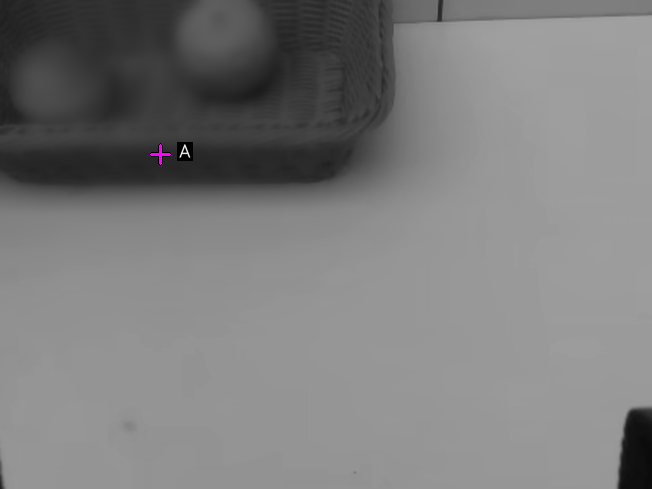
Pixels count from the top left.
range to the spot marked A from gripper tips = 0.41 m.
